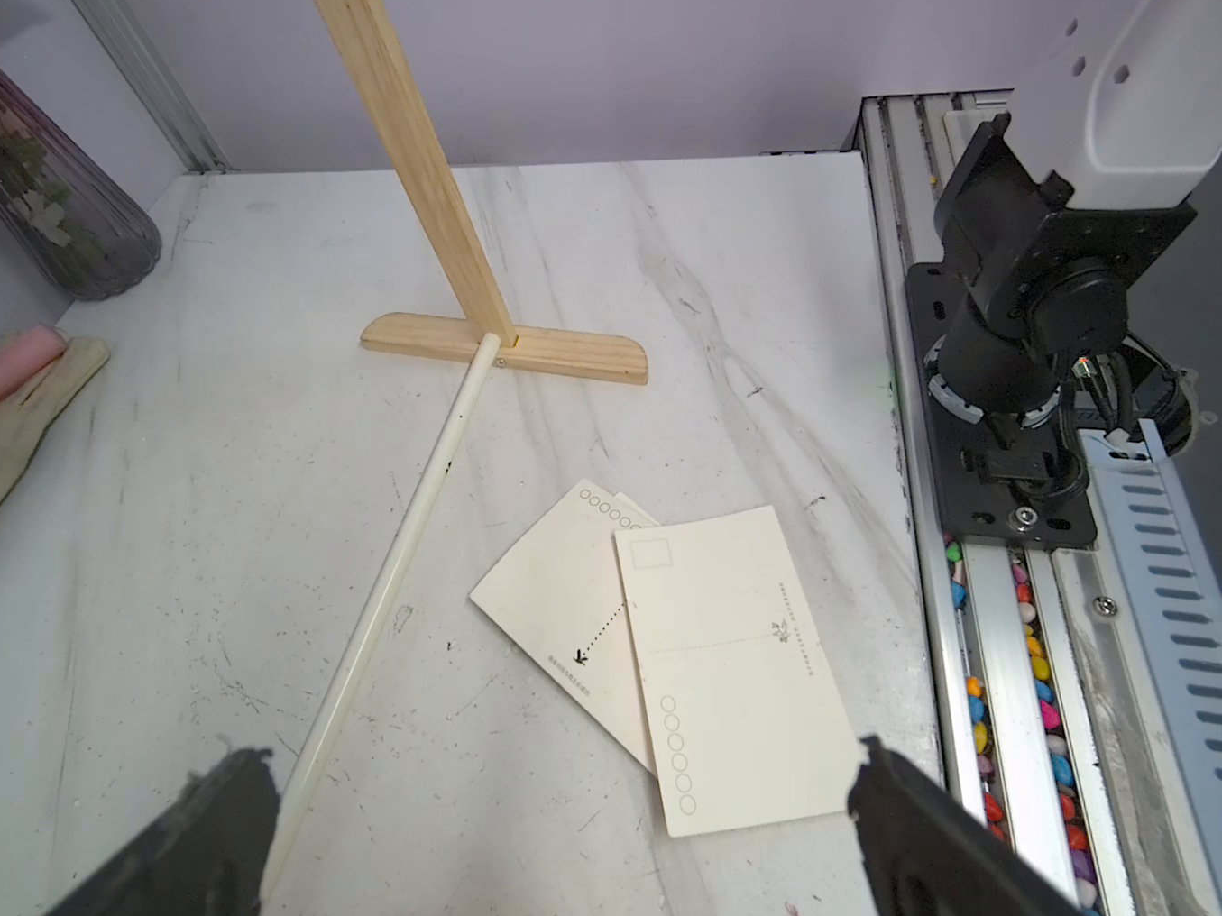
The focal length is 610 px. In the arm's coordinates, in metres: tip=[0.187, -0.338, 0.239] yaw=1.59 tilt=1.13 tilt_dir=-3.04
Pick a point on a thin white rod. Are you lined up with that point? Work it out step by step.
Thin white rod: at (319, 744)
Going straight down, the gripper lands at: (656, 884)
Gap right in the image ≈ -0.162 m
Gap up in the image ≈ 0.055 m
Image right, in the arm's axes = (cos(yaw), sin(yaw)) = (cos(1.59), sin(1.59)) = (-0.019, 1.000)
Image up, in the arm's axes = (-sin(yaw), cos(yaw)) = (-1.000, -0.019)
Move = gap right × image right + gap up × image up = -0.162 × (-0.019, 1.000) + 0.055 × (-1.000, -0.019) = (-0.052, -0.163) m
New position = tip + move = (0.187, -0.338) + (-0.052, -0.163) = (0.135, -0.501) m
Length of the move = √((-0.052)² + (-0.163)²) = 0.171 m
Lined up (within 0.02 m)? 0.171 ≥ 0.02, so no
